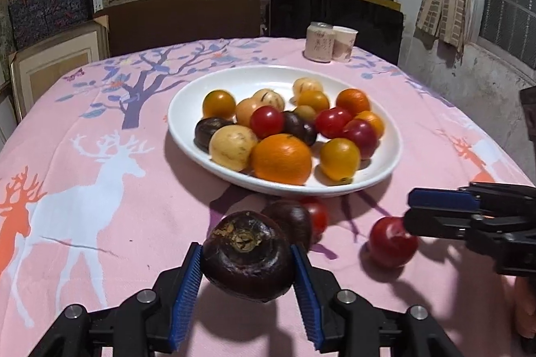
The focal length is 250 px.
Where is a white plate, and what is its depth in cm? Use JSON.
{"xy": [241, 82], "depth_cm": 33.2}
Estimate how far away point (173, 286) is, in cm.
8.5
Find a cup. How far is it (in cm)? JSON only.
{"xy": [345, 36], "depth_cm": 47.5}
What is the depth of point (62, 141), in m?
0.25
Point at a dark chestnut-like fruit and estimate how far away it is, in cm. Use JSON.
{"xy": [207, 126], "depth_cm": 23.0}
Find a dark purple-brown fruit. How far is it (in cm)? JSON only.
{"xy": [245, 254], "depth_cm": 10.6}
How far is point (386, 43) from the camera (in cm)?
130.5
